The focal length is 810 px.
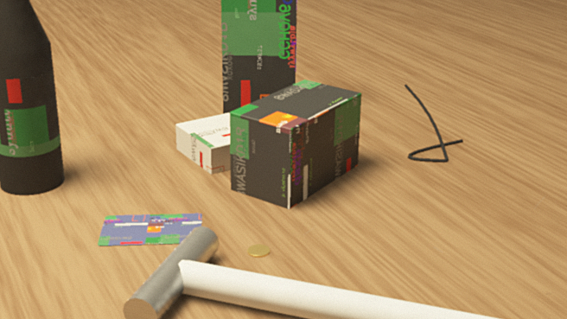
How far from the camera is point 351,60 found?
1183 millimetres

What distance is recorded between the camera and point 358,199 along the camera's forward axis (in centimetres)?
76.9

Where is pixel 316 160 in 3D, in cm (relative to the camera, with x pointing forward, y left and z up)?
(76.6, -3.2, -0.1)

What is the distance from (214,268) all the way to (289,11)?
40.6cm

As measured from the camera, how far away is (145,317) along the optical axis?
57.2 centimetres

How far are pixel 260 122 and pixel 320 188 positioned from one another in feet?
0.323

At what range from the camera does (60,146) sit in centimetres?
78.2

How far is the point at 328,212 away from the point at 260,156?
8.2cm

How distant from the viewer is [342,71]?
1.136 meters

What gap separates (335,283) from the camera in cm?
63.4

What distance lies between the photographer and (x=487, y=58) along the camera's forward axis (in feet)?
3.958

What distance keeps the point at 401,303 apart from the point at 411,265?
0.098 m

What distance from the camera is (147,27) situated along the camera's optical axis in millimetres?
1340

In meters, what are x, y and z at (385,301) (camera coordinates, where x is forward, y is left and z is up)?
(0.567, -0.072, -0.100)

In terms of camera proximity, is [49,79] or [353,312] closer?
[353,312]

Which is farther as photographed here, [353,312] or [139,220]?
[139,220]
